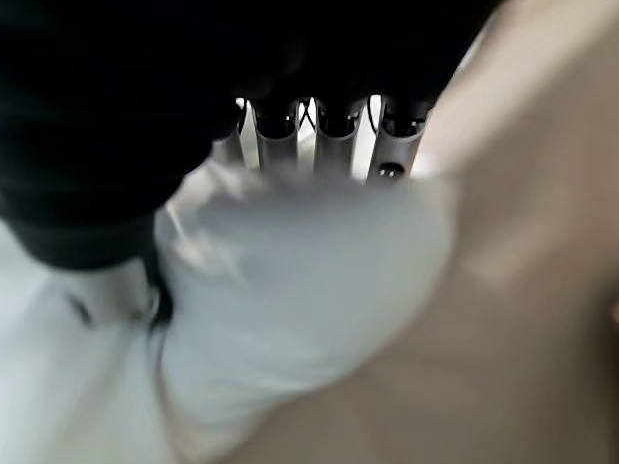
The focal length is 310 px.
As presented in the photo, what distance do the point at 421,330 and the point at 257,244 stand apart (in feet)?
0.468

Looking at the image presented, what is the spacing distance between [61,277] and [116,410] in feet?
0.195

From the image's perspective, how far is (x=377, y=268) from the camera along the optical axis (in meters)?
0.120

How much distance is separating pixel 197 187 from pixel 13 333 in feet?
0.422

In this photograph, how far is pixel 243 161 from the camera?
0.471 feet

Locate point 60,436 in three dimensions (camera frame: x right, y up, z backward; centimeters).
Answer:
(-11.3, -9.3, -13.4)

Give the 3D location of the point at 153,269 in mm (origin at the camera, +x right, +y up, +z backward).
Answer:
(-56, -13, -110)

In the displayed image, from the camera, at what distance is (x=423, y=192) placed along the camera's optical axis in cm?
23.5

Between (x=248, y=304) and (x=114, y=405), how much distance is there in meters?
0.067

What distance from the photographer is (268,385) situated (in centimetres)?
11.7

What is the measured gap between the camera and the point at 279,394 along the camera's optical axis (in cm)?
11.9

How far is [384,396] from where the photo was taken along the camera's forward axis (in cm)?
19.1

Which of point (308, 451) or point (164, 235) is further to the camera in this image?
point (308, 451)

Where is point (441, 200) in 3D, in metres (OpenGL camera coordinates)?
(0.100, 0.024, -0.246)

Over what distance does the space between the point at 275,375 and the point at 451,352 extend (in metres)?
0.142

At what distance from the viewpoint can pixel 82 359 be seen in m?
0.121

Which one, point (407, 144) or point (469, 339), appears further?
point (469, 339)

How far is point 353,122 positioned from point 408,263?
0.057m

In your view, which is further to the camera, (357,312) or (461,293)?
(461,293)

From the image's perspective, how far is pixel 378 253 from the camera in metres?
0.120

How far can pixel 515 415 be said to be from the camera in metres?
0.200
